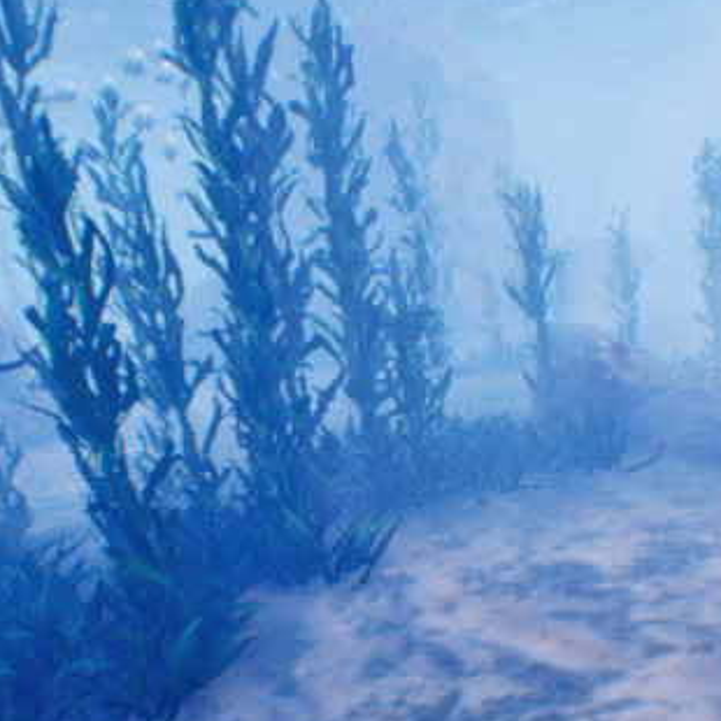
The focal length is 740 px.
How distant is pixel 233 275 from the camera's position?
791 cm

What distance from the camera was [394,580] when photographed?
798 centimetres

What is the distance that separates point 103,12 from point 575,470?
81.2 feet

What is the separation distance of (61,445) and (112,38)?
1884 centimetres

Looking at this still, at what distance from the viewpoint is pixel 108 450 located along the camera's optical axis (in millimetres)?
6478

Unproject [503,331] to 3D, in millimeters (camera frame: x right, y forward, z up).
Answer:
(5853, 29988, 972)

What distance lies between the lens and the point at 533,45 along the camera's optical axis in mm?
39170

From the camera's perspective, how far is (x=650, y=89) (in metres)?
55.5

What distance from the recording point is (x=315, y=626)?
716 cm

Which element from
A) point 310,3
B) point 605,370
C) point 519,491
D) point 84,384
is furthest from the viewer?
point 310,3

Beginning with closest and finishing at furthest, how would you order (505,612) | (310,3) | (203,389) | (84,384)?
(84,384) → (505,612) → (203,389) → (310,3)

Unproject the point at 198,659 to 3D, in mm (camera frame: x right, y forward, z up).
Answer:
(-1515, 6853, -2865)

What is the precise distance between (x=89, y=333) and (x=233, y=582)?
327 centimetres

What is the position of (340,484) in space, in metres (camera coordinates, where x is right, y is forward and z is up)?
(-0.28, 11.91, -2.08)

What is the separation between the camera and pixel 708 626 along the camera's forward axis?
4.66 metres

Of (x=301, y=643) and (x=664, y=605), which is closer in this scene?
(x=664, y=605)

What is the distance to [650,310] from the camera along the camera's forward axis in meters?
30.4

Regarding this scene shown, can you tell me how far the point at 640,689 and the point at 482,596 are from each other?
3.13m

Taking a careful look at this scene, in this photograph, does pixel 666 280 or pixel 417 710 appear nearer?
pixel 417 710

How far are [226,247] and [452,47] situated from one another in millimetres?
26442

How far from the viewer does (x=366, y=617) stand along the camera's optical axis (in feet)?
23.6

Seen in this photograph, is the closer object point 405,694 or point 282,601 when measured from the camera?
point 405,694

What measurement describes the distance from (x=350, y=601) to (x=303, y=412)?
121 inches
